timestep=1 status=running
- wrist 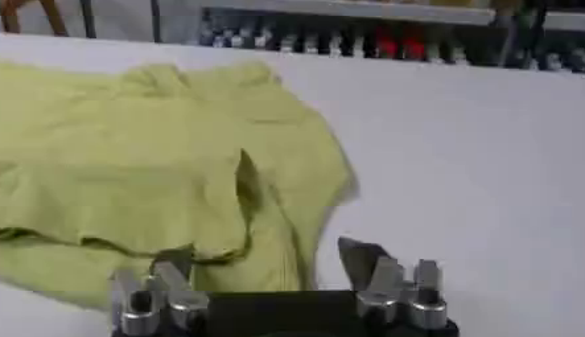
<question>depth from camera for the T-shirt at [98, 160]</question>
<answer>~32.8 cm</answer>
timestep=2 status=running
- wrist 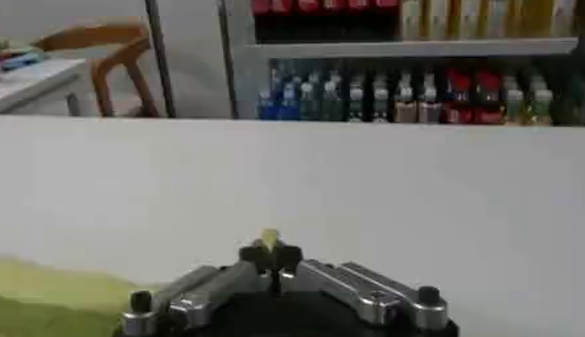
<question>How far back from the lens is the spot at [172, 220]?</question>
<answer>~44.3 cm</answer>
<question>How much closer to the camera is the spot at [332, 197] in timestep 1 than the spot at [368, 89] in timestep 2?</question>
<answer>111.5 cm</answer>
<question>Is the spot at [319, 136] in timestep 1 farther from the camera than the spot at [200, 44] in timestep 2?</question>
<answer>no</answer>
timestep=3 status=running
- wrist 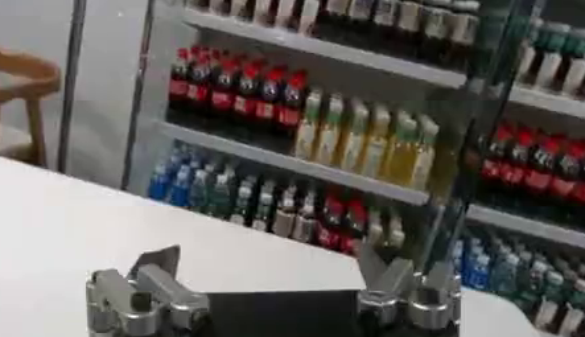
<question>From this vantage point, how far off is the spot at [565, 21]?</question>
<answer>~142.8 cm</answer>
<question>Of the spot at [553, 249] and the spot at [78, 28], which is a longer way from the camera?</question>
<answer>the spot at [78, 28]</answer>
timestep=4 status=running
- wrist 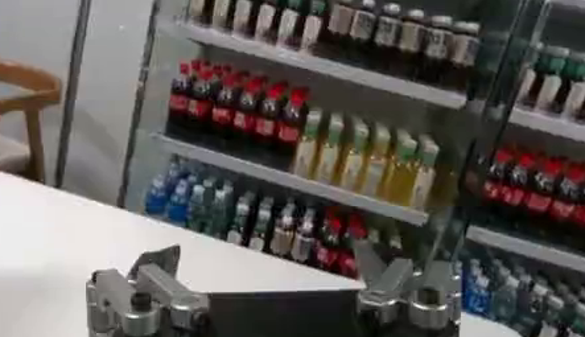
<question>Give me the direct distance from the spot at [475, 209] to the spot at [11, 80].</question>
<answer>~180.7 cm</answer>
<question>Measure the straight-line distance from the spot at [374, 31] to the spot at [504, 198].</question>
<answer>~62.5 cm</answer>
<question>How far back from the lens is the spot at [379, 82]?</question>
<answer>~127.4 cm</answer>
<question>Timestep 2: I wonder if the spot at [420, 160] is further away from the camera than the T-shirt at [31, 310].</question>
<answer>yes</answer>
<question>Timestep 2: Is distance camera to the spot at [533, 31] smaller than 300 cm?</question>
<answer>yes</answer>
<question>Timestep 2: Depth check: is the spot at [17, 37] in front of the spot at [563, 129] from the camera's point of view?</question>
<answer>no</answer>
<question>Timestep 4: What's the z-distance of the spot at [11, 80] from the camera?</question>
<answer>~172.7 cm</answer>
